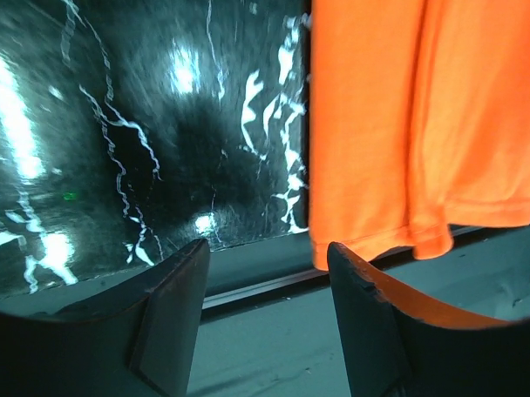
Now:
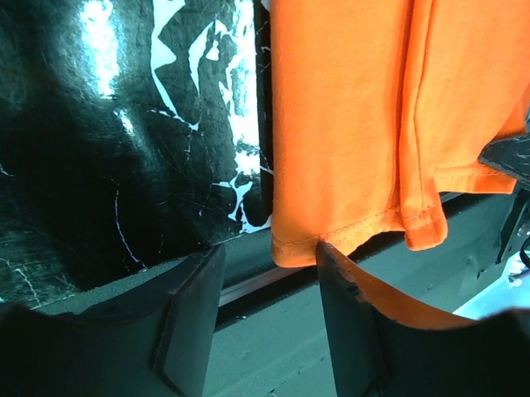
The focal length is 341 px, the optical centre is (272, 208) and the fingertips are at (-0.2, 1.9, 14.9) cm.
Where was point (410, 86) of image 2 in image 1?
[414, 131]
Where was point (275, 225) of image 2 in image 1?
[311, 229]
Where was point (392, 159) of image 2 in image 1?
[402, 186]
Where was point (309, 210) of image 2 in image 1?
[335, 220]
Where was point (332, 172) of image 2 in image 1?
[353, 192]
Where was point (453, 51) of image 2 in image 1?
[456, 107]
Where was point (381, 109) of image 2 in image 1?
[391, 147]
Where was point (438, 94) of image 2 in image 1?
[443, 137]
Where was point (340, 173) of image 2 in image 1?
[360, 193]
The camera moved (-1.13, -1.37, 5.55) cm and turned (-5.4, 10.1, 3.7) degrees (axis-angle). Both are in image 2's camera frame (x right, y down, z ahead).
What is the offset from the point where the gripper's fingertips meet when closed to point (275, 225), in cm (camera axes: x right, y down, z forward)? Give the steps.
Same point in image 1: (311, 229)
Lens distortion: small
Without the rotation = (311, 229) rotated by (5.4, -10.1, -3.7) degrees = (251, 196)
Parallax in y = 196 − 225 = -29 px
Pixels from centre = 196 − 208 = -12 px
Depth = (focal length × move down − pixels from centre × move ahead) ÷ parallax = (341 × (-1.37) − (-12) × 5.55) ÷ (-29) = (-467.17 − (-66.6)) ÷ (-29) = -400.57 ÷ (-29) = 13.8 cm
Right of the camera = (x − centre x) × depth ÷ focal length = (275 − 272) × 13.8 ÷ 341 = 0.1 cm
Down from the camera = (y − centre y) × depth ÷ focal length = (225 − 208) × 13.8 ÷ 341 = 0.7 cm
Offset = (right, down, depth) − fingertips = (0.1, 0.7, 13.8) − (-0.2, 1.9, 14.9) = (0.3, -1.2, -1.1) cm
Between the fingers? maybe
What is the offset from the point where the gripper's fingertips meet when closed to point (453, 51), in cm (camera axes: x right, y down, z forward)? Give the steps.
Same point in image 1: (456, 107)
Lens distortion: small
Without the rotation = (456, 107) rotated by (5.4, -10.1, -3.7) degrees = (382, 70)
Parallax in x = 382 − 453 = -71 px
Pixels from centre = 382 − 272 = 110 px
Depth = (focal length × move right − pixels from centre × move ahead) ÷ parallax = (341 × (-1.13) − 110 × 5.55) ÷ (-71) = (-385.33 − 610.5) ÷ (-71) = -995.83 ÷ (-71) = 14.0 cm
Right of the camera = (x − centre x) × depth ÷ focal length = (453 − 272) × 14.0 ÷ 341 = 7.4 cm
Down from the camera = (y − centre y) × depth ÷ focal length = (51 − 208) × 14.0 ÷ 341 = -6.4 cm
Offset = (right, down, depth) − fingertips = (7.4, -6.4, 14.0) − (-0.2, 1.9, 14.9) = (7.6, -8.3, -0.9) cm
Between the fingers? no
